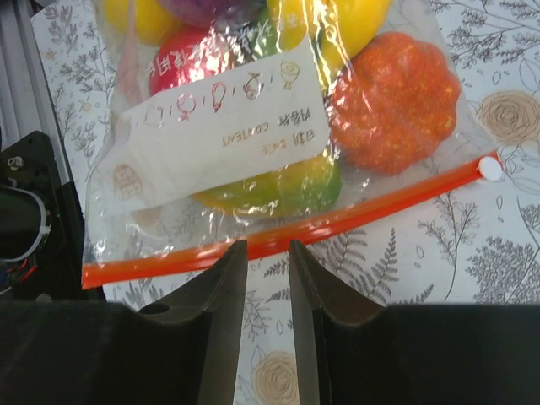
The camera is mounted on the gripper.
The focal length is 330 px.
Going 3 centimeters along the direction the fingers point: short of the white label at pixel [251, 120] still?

yep

